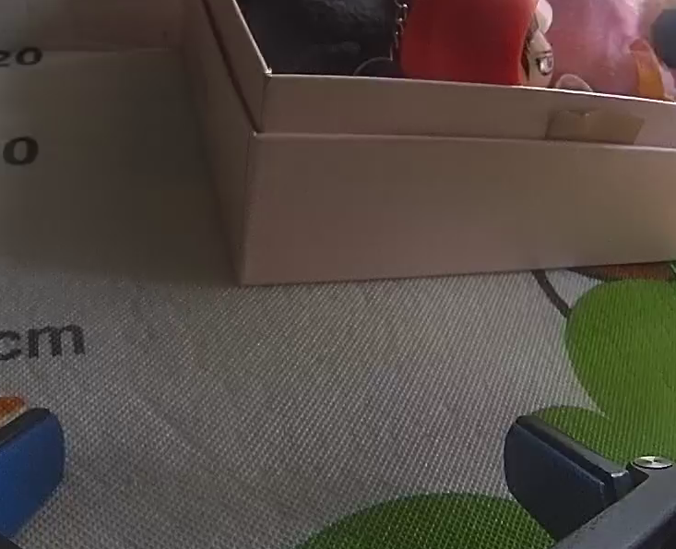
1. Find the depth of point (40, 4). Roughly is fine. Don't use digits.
three hundred fourteen millimetres
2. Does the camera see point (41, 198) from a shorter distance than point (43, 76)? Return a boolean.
true
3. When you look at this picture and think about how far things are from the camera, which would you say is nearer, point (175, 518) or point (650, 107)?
point (175, 518)
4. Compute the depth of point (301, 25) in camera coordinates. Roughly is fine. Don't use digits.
two hundred twenty-five millimetres
